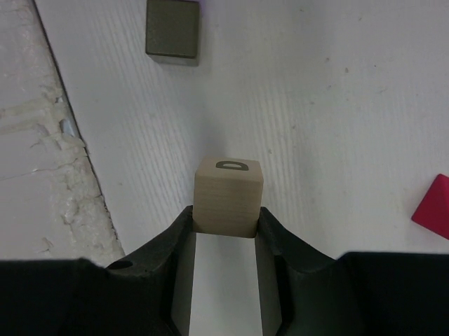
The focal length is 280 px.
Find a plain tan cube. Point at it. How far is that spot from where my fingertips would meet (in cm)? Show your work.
Where the fingertips would meet: pixel (227, 205), depth ≈ 14.9 cm
Plain tan cube: pixel (228, 183), depth ≈ 12.1 cm
Ahead = object depth - fingertip depth = 12.1 - 14.9 = -2.8 cm
Right of the fingertips ≈ 0.1 cm
Down from the fingertips ≈ -1.3 cm
Distance = √(ahead² + right² + down²) = √((-2.8)² + 0.1² + (-1.3)²) = 3.1 cm
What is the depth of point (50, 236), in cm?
18.9
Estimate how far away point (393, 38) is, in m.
0.183
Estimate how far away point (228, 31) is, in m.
0.176
